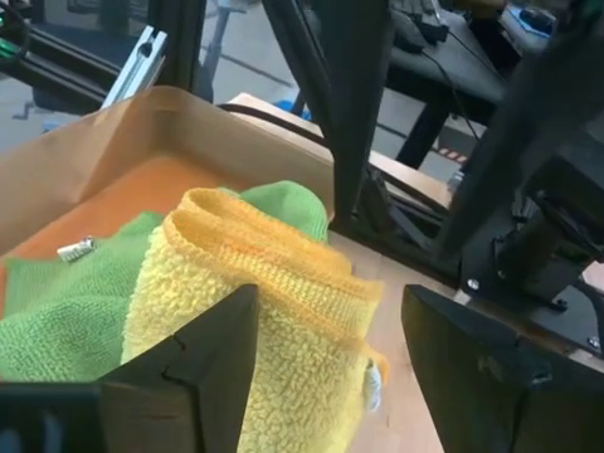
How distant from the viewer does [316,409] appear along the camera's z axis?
0.112 m

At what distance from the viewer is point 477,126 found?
0.671m

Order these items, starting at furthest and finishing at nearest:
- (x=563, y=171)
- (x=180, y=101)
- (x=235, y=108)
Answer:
(x=235, y=108), (x=180, y=101), (x=563, y=171)

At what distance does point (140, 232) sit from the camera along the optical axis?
0.870 ft

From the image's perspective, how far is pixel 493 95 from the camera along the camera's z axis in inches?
25.20

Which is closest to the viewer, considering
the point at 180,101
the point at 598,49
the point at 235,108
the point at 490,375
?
the point at 490,375

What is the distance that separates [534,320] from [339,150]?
0.289m

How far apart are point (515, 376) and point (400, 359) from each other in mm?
246

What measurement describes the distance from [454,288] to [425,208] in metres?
0.092

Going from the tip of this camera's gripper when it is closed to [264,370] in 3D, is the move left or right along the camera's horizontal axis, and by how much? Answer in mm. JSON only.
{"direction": "left", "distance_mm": 18}

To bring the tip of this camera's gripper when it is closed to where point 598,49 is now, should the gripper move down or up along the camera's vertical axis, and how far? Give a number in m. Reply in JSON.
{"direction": "up", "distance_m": 0.059}

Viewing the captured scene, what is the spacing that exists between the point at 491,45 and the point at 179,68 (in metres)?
0.656

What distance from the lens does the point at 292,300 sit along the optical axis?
11.1cm

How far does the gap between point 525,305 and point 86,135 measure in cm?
36.9

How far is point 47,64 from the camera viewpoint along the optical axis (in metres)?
0.413

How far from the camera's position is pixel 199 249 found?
0.109 m

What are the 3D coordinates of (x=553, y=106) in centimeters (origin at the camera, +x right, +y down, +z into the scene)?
(6.3, -3.0, 10.3)

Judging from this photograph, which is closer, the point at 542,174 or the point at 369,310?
the point at 369,310

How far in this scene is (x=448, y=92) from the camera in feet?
2.147

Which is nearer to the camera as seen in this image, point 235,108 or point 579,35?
point 579,35

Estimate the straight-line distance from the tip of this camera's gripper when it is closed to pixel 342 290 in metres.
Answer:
0.009

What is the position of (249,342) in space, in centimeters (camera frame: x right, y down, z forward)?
(-1.1, 2.5, 8.8)

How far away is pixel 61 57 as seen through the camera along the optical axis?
424 mm

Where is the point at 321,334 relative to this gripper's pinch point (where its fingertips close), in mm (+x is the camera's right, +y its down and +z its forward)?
(-2, 10, 2)

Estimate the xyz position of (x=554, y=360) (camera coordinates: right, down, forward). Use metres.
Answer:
(0.040, 0.022, 0.066)

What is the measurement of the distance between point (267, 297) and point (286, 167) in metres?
0.250

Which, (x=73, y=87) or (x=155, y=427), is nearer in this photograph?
(x=155, y=427)
